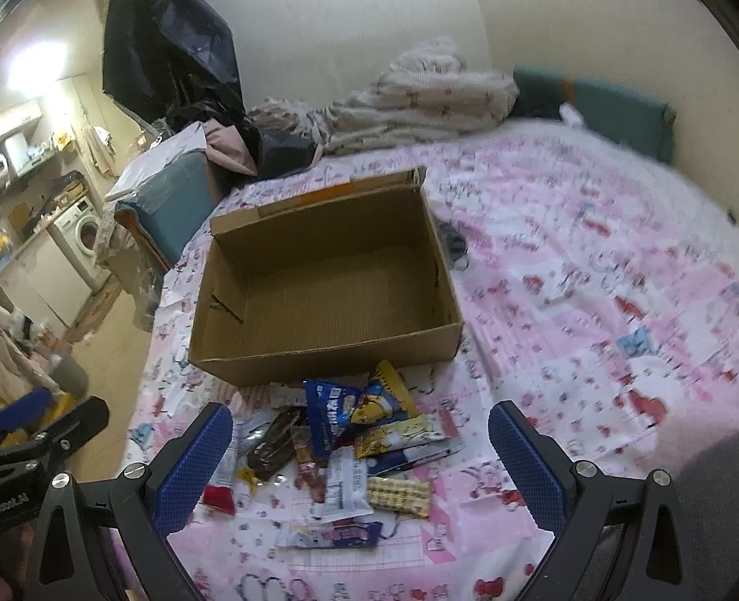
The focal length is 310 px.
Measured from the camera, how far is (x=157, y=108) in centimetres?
93.9

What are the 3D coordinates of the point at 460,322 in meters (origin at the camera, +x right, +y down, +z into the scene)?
(0.079, 0.018, 0.261)

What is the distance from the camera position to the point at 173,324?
0.504m

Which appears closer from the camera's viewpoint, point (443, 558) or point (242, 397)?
point (443, 558)

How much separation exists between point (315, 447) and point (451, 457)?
0.129 m

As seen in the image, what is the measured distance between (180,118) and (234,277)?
1019 millimetres

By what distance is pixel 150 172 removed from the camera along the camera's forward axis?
77.9 cm

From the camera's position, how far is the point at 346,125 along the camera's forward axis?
1.045m

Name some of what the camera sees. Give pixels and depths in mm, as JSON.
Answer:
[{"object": "blue bag", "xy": [330, 413], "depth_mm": 260}, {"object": "dark brown packet", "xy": [273, 441], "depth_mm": 287}]

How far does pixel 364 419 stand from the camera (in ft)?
0.862

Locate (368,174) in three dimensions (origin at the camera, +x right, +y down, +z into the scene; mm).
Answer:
(0, -348, 813)

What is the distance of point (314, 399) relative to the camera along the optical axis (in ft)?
0.895

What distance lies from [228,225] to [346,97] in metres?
1.073

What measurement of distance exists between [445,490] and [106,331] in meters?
2.187

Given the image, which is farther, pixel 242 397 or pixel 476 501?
pixel 242 397

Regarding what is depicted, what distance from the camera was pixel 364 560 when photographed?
0.192 meters

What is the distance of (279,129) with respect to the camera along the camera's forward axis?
1046mm

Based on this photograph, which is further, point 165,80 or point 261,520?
point 165,80
